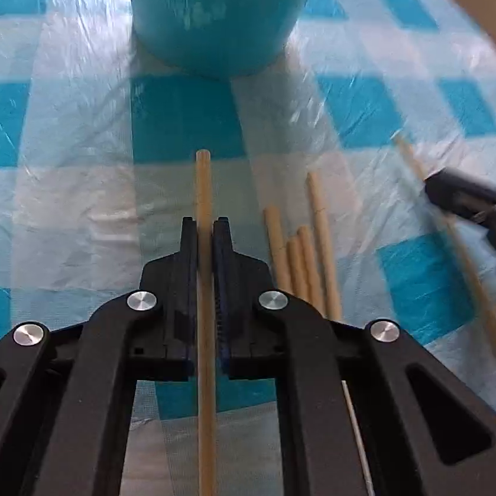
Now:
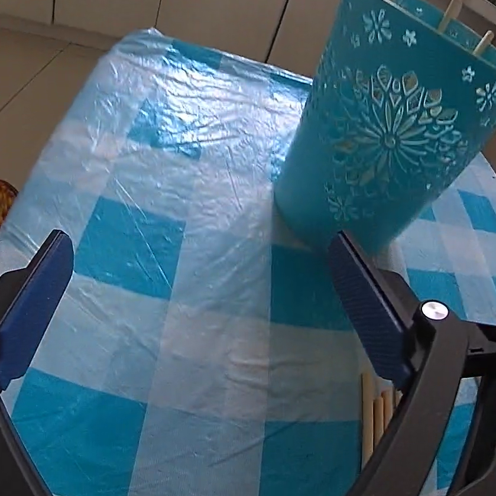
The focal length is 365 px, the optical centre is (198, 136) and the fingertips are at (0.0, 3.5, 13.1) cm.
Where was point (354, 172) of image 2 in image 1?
out of view
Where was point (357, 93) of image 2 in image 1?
out of view
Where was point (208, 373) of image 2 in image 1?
[67, 239]
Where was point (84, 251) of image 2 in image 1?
out of view
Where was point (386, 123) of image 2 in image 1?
out of view
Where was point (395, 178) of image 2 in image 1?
out of view
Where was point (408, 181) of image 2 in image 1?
out of view
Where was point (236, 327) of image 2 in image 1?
[93, 178]
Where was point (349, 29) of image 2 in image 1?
out of view
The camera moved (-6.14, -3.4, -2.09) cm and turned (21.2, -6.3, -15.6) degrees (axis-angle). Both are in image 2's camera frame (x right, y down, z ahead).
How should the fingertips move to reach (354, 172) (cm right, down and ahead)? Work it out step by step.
Same point in image 1: out of view, so can't triangulate
Estimated depth ≈ 18.2 cm
Right of the camera ≈ 8.3 cm
Down from the camera ≈ 2.0 cm
Offset = (right, down, depth) − fingertips = (8.3, 2.0, 18.2) − (0.0, 3.5, 13.1) = (8.3, -1.5, 5.1) cm
Between the fingers? no
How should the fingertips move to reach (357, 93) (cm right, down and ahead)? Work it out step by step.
Same point in image 1: out of view, so can't triangulate
Estimated depth ≈ 16.7 cm
Right of the camera ≈ 7.9 cm
Down from the camera ≈ -2.1 cm
Offset = (right, down, depth) − fingertips = (7.9, -2.1, 16.7) − (0.0, 3.5, 13.1) = (7.9, -5.6, 3.6) cm
Between the fingers? no
